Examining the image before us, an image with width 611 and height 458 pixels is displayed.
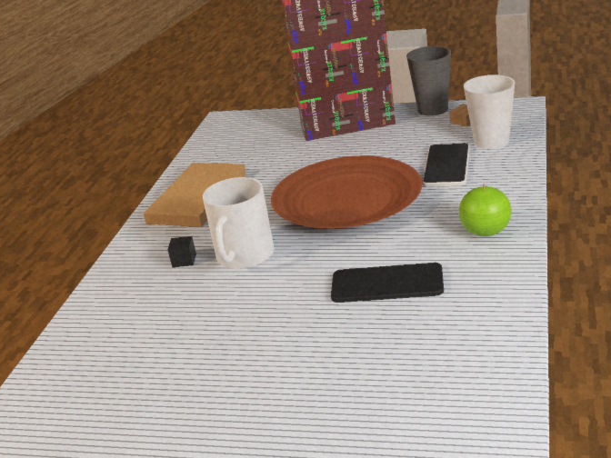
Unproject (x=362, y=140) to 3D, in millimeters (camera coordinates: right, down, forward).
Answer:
(106, -165, 1671)

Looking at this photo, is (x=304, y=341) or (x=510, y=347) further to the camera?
(x=304, y=341)

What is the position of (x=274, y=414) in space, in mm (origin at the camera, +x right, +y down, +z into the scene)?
(-37, 216, 1047)

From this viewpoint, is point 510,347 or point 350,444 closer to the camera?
point 350,444

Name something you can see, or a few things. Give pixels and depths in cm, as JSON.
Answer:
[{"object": "cube", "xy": [182, 252], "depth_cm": 135.5}, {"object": "plate", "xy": [346, 192], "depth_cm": 149.3}, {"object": "phone", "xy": [387, 283], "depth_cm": 123.5}]

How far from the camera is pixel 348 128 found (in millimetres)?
1703

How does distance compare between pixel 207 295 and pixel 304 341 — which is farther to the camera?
pixel 207 295

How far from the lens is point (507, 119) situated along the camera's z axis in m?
1.54

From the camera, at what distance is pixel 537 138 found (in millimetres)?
1574

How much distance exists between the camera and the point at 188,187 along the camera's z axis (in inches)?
61.13

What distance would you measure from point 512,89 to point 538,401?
0.67 m

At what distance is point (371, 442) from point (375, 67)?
854 millimetres

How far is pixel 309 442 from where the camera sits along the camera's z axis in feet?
3.28

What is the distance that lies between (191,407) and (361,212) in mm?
479

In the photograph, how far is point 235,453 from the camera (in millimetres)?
1002

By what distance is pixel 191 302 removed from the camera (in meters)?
1.28

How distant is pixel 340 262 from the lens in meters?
1.31

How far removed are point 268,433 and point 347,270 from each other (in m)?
0.33
